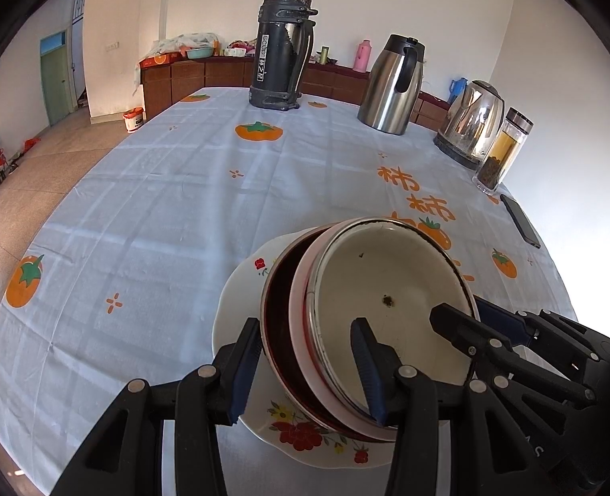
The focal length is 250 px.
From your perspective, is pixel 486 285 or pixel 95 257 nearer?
pixel 95 257

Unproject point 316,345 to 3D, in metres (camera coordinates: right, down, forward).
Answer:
(0.004, 0.036, 0.086)

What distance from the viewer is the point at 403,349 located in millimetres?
140

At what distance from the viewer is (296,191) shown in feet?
1.000

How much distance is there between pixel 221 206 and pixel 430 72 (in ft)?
8.933

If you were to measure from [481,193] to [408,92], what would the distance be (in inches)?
11.27

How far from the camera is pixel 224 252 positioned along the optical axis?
22.6 centimetres

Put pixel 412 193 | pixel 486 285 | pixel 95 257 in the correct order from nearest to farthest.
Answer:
pixel 95 257
pixel 486 285
pixel 412 193

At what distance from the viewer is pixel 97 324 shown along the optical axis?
5.97 inches

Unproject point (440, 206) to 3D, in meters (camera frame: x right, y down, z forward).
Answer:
(0.217, -0.069, 0.351)

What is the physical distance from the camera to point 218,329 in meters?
0.132

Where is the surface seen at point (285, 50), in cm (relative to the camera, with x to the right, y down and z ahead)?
(-4.2, -43.7, 41.2)

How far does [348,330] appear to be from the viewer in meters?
0.144

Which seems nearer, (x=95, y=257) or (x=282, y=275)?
(x=282, y=275)

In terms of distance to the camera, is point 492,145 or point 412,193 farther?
point 492,145

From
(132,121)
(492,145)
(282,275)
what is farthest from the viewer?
(132,121)

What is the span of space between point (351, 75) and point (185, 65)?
153.8 centimetres

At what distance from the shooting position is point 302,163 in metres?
0.355

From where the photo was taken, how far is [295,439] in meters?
0.101

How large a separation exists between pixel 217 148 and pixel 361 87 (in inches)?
80.07

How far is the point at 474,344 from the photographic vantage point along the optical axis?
3.67 inches

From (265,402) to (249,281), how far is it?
0.261 feet

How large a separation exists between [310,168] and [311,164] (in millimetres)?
14
